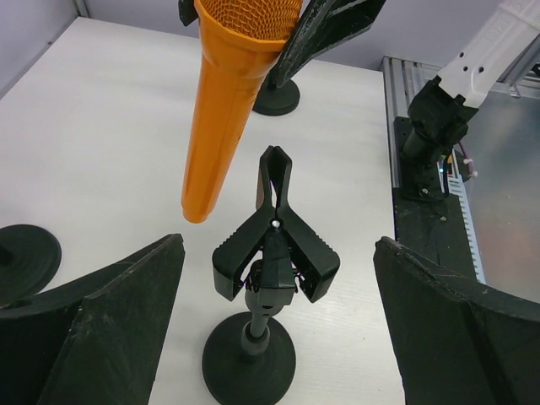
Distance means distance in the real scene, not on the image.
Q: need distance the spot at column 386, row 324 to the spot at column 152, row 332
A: about 386 millimetres
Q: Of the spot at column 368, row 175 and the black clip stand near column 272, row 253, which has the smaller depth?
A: the black clip stand near column 272, row 253
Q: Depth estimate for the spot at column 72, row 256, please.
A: about 437 millimetres
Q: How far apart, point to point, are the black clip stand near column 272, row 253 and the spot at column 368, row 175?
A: about 473 millimetres
